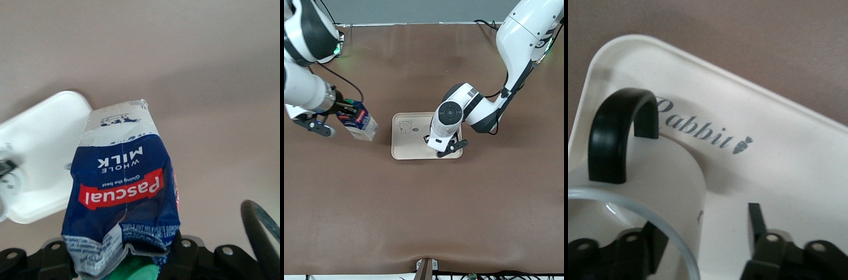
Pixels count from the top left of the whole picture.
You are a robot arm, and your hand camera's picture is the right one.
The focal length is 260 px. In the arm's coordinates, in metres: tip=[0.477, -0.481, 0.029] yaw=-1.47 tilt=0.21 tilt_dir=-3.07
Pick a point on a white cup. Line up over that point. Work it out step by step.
White cup: at (666, 182)
Going straight down, the gripper lands at: (711, 197)
Error right in the picture ≈ -0.018 m
Error up in the picture ≈ 0.045 m
Picture right, in the arm's axes = (cos(yaw), sin(yaw)) = (cos(-1.47), sin(-1.47)) = (0.101, -0.995)
Picture up, in the arm's axes = (-sin(yaw), cos(yaw)) = (0.995, 0.101)
Move = error right × picture right + error up × picture up = -0.018 × (0.101, -0.995) + 0.045 × (0.995, 0.101) = (0.043, 0.022) m
Target = tip + move = (0.477, -0.481) + (0.043, 0.022) = (0.520, -0.459) m
Distance to move = √(0.043² + 0.022²) = 0.048 m
Already lined up (within 0.02 m)? 0.048 ≥ 0.02, so no
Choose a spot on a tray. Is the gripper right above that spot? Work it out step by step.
Tray: at (827, 164)
Going straight down, the gripper lands at: (711, 197)
Error right in the picture ≈ 0.086 m
Error up in the picture ≈ 0.026 m
Picture right, in the arm's axes = (cos(yaw), sin(yaw)) = (cos(-1.47), sin(-1.47)) = (0.101, -0.995)
Picture up, in the arm's axes = (-sin(yaw), cos(yaw)) = (0.995, 0.101)
Move = error right × picture right + error up × picture up = 0.086 × (0.101, -0.995) + 0.026 × (0.995, 0.101) = (0.035, -0.083) m
Target = tip + move = (0.477, -0.481) + (0.035, -0.083) = (0.512, -0.564) m
Distance to move = √(0.035² + (-0.083)²) = 0.090 m
Lined up (within 0.02 m)? 0.090 ≥ 0.02, so no
